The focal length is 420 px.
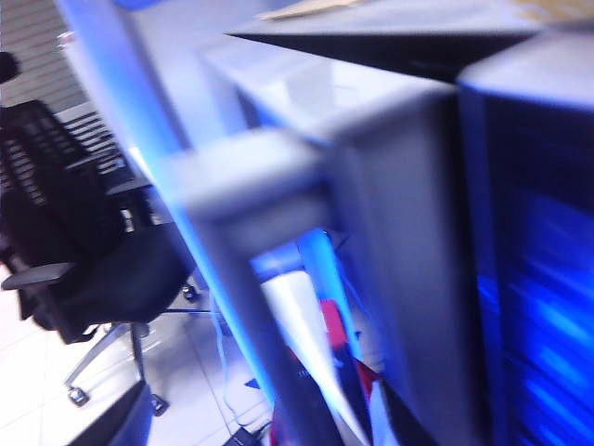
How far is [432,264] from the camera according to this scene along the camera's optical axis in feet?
0.37

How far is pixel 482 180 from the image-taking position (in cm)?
10.1

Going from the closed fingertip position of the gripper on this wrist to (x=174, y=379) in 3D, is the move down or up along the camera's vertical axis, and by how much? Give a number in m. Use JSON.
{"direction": "down", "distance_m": 0.549}

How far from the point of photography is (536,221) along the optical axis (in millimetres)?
91

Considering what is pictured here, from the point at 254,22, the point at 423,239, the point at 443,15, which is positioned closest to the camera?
the point at 423,239

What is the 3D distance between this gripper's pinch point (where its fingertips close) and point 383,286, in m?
0.04

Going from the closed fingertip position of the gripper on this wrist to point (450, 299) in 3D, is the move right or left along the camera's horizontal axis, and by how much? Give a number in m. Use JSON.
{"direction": "right", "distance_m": 0.051}

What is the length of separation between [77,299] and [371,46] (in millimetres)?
1510

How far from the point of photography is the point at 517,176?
9.1cm

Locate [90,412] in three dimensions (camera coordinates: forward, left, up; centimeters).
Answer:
(152.0, 76.0, -68.3)

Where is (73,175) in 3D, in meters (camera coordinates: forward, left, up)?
(1.675, 0.902, 0.183)

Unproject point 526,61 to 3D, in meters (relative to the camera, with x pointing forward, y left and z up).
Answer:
(0.089, -0.047, 0.034)

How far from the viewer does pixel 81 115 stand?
122.75 inches

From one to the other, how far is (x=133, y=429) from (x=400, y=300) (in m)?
0.07

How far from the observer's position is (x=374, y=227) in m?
0.10

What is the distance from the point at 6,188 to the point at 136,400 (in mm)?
1760

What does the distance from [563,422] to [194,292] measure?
1949mm

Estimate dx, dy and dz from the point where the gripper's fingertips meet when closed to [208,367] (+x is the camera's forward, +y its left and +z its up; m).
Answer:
(1.482, 0.341, -0.506)

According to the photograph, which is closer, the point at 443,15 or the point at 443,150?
the point at 443,150

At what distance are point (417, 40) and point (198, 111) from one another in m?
0.46

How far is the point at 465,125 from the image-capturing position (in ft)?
0.32

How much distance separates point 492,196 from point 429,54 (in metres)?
0.07

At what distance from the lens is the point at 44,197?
5.167 ft

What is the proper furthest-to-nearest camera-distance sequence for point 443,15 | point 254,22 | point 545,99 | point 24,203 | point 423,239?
1. point 24,203
2. point 254,22
3. point 443,15
4. point 423,239
5. point 545,99

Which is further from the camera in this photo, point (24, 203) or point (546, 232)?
point (24, 203)

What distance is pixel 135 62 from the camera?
19.85 inches

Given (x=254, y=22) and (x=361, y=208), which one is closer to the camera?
(x=361, y=208)
